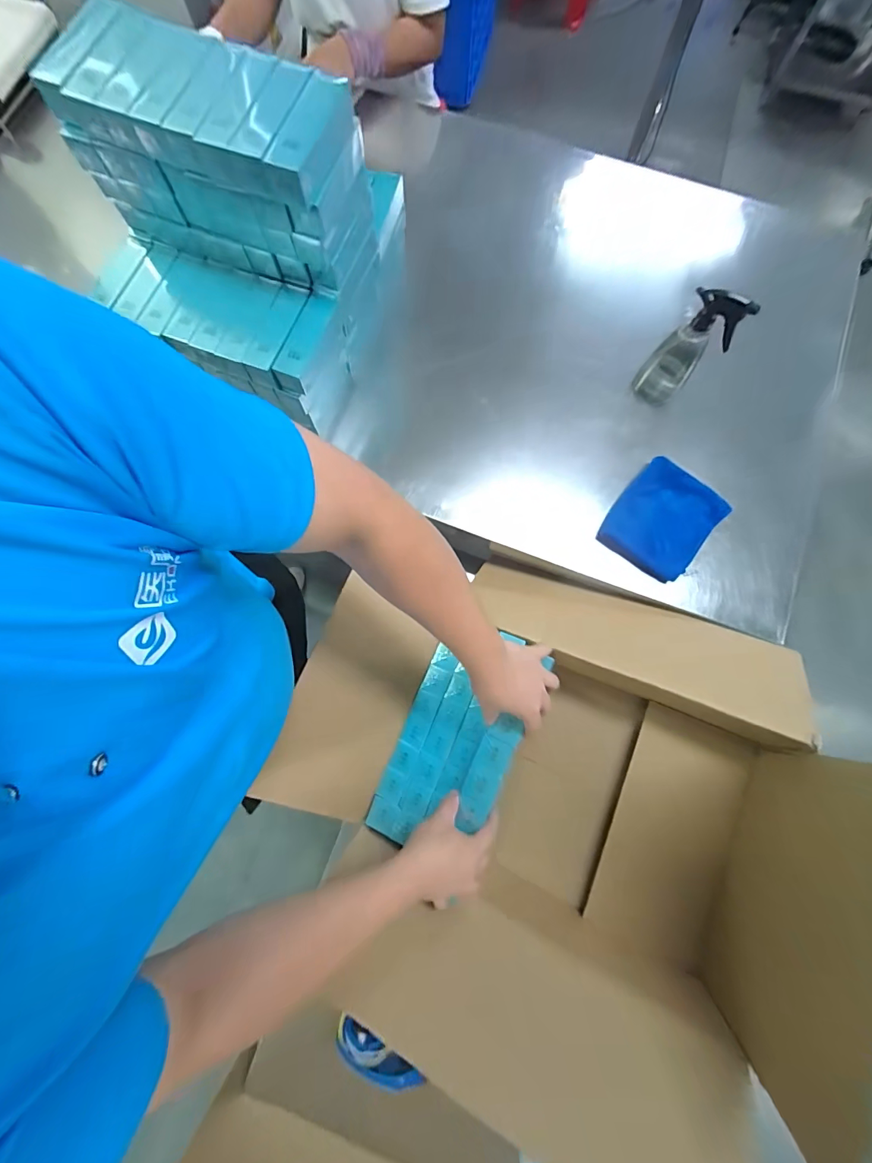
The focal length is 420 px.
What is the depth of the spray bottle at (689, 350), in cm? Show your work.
Opposite edges: (734, 294), (646, 403)
Actual size: about 23.7 cm
Size in the image = sqrt((734 - 646)^2 + (403 - 294)^2) = 140 px
Distance from the camera = focal length * actual size / size in the image = 420 * 23.7 / 140 = 71.1 cm
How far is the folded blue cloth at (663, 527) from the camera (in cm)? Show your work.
Opposite edges: (695, 477), (629, 562)
Actual size: about 18.2 cm
Size in the image = sqrt((695 - 629)^2 + (562 - 477)^2) = 108 px
Distance from the camera = focal length * actual size / size in the image = 420 * 18.2 / 108 = 70.8 cm
